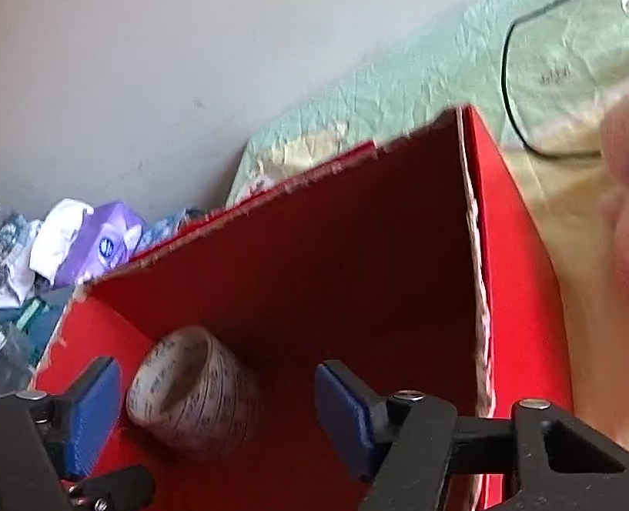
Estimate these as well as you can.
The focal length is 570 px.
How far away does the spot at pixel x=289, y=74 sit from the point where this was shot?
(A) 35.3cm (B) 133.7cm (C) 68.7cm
(C)
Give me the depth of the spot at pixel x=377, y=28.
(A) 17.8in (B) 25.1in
(B)
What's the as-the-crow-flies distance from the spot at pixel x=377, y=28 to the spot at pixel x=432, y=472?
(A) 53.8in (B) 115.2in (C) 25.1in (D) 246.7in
(C)
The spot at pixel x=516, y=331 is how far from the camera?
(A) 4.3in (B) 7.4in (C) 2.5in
(B)
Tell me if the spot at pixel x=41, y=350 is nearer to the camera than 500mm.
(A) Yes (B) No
(B)
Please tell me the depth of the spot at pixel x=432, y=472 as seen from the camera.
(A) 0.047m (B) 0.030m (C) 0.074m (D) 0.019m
(C)
